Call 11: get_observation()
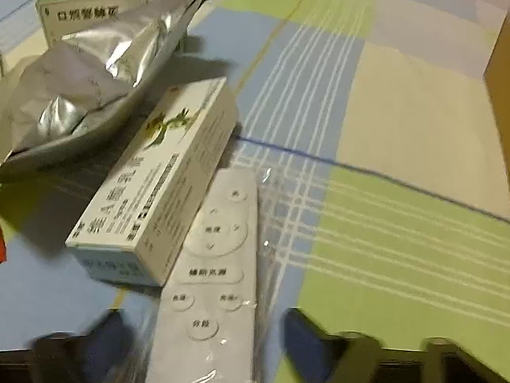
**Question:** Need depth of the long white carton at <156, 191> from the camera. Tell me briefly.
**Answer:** Estimated at 6.8 inches.

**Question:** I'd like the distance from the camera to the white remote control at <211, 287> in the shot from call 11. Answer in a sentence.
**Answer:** That's 6.4 inches.

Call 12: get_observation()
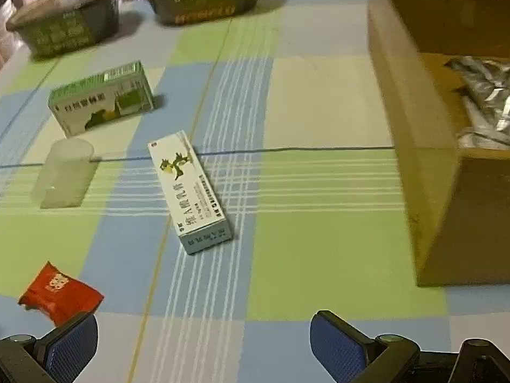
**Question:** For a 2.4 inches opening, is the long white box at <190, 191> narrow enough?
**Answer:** Yes

